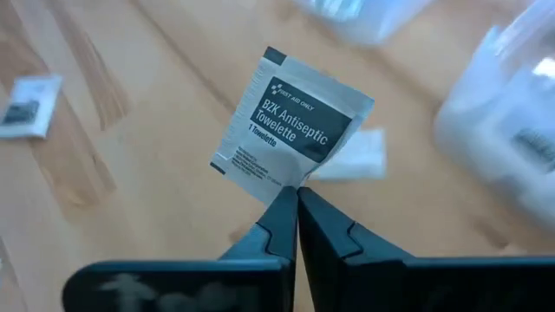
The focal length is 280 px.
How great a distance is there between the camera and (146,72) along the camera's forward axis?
24.0cm

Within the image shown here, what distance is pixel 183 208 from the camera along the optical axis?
196 mm

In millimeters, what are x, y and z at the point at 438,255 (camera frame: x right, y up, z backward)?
(98, -61, -169)

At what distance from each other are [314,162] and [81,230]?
7.28 inches

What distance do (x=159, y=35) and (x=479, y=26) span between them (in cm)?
26.6

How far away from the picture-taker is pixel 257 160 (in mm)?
116

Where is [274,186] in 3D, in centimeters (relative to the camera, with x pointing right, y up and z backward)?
(0.0, -1.3, -11.5)

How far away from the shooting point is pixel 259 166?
11.6cm

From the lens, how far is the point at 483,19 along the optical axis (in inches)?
8.67

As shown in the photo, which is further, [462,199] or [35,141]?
[35,141]

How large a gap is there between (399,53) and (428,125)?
2.49 inches

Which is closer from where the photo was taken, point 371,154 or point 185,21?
point 371,154

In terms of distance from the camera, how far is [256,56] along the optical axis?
232mm

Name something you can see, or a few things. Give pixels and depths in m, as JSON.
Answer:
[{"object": "square towelette packet", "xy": [290, 128], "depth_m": 0.110}]

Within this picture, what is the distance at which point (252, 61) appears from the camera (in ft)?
0.759

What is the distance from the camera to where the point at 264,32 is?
9.44 inches

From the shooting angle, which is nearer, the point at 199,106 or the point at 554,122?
the point at 554,122

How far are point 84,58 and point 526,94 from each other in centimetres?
34.1
